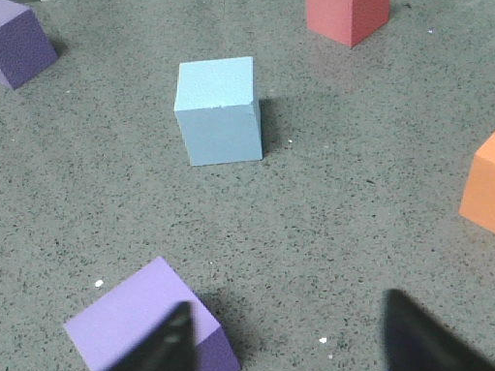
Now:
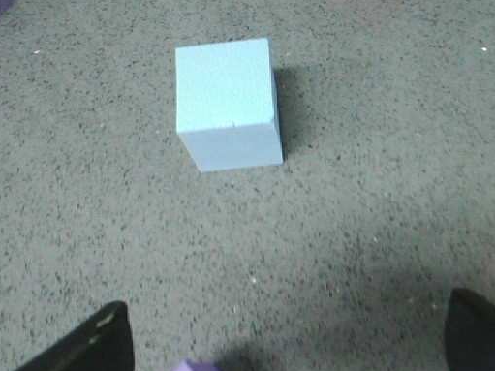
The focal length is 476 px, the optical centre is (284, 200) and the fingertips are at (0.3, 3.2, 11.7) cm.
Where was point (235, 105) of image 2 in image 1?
[222, 94]
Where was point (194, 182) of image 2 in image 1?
[185, 173]
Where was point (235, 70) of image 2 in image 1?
[225, 74]
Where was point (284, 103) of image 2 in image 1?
[266, 120]
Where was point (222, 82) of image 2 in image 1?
[213, 81]
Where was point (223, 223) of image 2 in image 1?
[207, 201]
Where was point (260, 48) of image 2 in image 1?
[245, 62]
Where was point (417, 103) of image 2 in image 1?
[374, 118]
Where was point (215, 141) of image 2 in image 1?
[205, 125]
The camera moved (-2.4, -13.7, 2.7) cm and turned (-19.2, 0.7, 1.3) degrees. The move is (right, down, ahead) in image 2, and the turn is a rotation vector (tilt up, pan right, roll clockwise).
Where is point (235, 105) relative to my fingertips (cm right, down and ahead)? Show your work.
Same point in image 1: (222, 94)
Lens distortion: small
With the camera's turn undone = (222, 94) rotated by (19.2, -0.7, -1.3) degrees = (202, -93)
Shift in y = -93 - 105 = -198 px
Pixels from centre = -93 - 200 = -293 px
Depth = (focal length * move down - pixels from centre * move ahead) / shift = (476 * (-13.7) - (-293) * 2.7) / (-198) = (-6521.2 - (-791.1)) / (-198) = -5730.1 / (-198) = 28.9 cm
Right of the camera = (x - centre x) * depth / focal length = (235 - 284) * 28.9 / 476 = -3.0 cm
Down from the camera = (y - centre y) * depth / focal length = (105 - 200) * 28.9 / 476 = -5.8 cm
From the fingertips = (right, down, depth) - fingertips = (-3.0, -5.8, 28.9) - (0.3, 3.2, 11.7) = (-3.3, -9.0, 17.2) cm
If I closed now, would that point be between the fingertips? no
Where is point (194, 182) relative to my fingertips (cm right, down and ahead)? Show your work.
Same point in image 1: (185, 173)
Lens distortion: small
With the camera's turn undone = (185, 173) rotated by (19.2, -0.7, -1.3) degrees = (168, 6)
Shift in y = 6 - 182 = -176 px
Pixels from centre = 6 - 200 = -194 px
Depth = (focal length * move down - pixels from centre * move ahead) / shift = (476 * (-13.7) - (-194) * 2.7) / (-176) = (-6521.2 - (-523.8)) / (-176) = -5997.4 / (-176) = 34.1 cm
Right of the camera = (x - centre x) * depth / focal length = (194 - 284) * 34.1 / 476 = -6.4 cm
Down from the camera = (y - centre y) * depth / focal length = (182 - 200) * 34.1 / 476 = -1.3 cm
From the fingertips = (right, down, depth) - fingertips = (-6.4, -1.3, 34.1) - (0.3, 3.2, 11.7) = (-6.7, -4.5, 22.4) cm
If I closed now, would that point be between the fingertips? no
